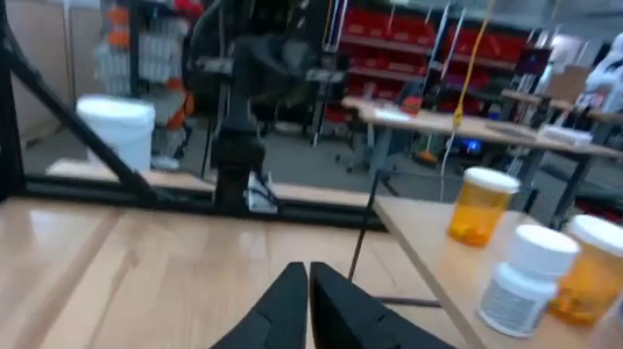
Query: If a loop walks image rows from top to bottom, which of the cap at column 491, row 179 or the white medicine bottle at column 519, row 294 does it hit first?
Result: The cap.
Query: Starting at the camera, which would the arm touch after the shorter straight move, the cap at column 491, row 179 or the white medicine bottle at column 519, row 294?
Result: The white medicine bottle.
Query: If pixel rows were numbered from the bottom of the photo upward, which of the white medicine bottle at column 519, row 294 or the cap at column 491, row 179 would sit on a higher-numbered row?
Result: The cap.
Query: After spinning the image half a turn, is the white medicine bottle at column 519, row 294 on the right-hand side?
Result: No.
Query: Should the photographer's focus distance for the white medicine bottle at column 519, row 294 be set farther or nearer compared with that for the cap at column 491, row 179?
Result: Nearer.
